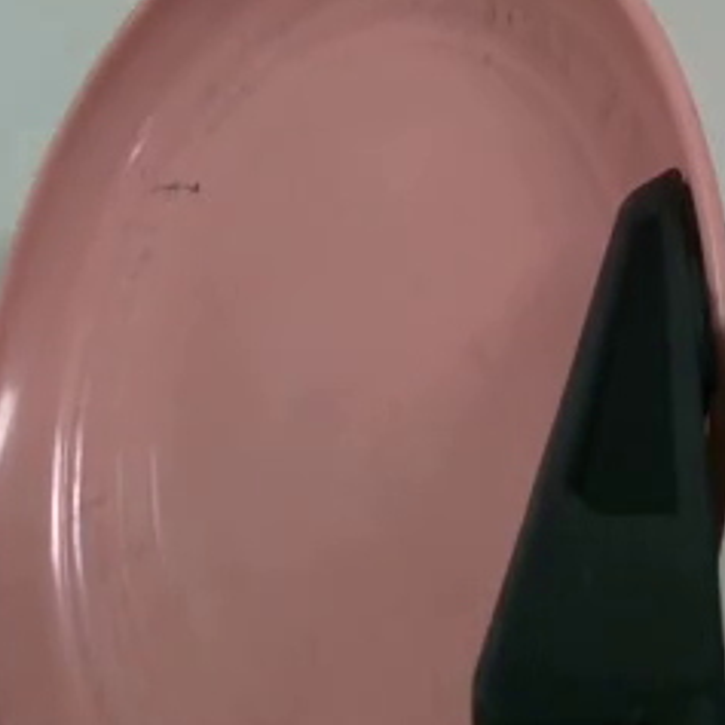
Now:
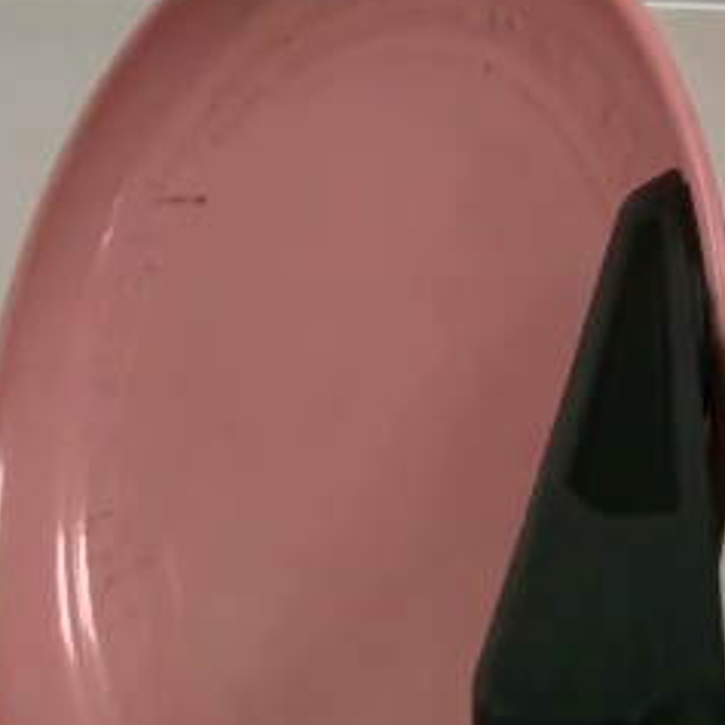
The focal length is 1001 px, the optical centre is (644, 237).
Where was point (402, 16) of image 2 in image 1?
moved
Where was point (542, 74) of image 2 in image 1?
moved
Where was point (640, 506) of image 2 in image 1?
on the gripper
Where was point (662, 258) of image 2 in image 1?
on the gripper
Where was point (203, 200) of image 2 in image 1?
moved
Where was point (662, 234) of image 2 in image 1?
on the gripper
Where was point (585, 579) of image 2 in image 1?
on the gripper
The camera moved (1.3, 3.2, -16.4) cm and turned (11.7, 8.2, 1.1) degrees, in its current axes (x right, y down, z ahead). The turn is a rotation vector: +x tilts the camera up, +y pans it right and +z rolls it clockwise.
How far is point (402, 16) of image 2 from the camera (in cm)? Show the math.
Same point in image 1: it moved, so can't triangulate
Depth by eye ~ 15.7 cm
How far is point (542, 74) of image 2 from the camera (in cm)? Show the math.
Same point in image 1: it moved, so can't triangulate
Depth by eye ~ 14.2 cm
